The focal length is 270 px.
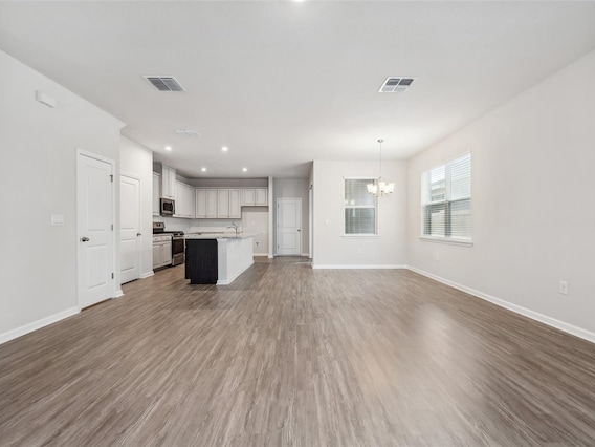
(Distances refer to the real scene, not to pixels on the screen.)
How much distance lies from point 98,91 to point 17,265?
2184 mm

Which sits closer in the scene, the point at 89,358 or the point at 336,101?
the point at 89,358

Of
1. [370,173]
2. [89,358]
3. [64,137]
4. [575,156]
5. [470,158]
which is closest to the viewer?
[89,358]

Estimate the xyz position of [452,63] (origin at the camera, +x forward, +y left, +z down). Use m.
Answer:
(2.72, -1.56, -1.62)

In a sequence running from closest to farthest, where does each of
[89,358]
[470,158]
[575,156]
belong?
[89,358], [575,156], [470,158]

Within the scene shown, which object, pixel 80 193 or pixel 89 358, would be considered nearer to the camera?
pixel 89 358

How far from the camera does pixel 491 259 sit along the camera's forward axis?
3892 millimetres

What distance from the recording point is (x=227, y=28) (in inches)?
89.0

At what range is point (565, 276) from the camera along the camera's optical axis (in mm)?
2842

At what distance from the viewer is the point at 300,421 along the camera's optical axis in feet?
4.97

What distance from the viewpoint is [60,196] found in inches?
126

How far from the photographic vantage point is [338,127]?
14.8 ft

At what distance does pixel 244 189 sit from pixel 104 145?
5.59 m

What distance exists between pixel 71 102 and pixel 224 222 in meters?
6.41

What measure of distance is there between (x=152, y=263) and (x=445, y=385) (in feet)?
19.9

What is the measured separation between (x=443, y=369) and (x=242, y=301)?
2.67 meters

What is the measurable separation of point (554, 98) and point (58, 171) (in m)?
5.69

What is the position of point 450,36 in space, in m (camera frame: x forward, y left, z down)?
(2.33, -1.33, -1.62)

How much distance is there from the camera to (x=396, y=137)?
5.07 m

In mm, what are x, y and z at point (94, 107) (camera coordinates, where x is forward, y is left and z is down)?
(3734, 2810, -1609)

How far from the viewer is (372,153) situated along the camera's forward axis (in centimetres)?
621

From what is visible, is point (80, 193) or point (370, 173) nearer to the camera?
point (80, 193)

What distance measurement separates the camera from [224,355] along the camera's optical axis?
7.58 feet
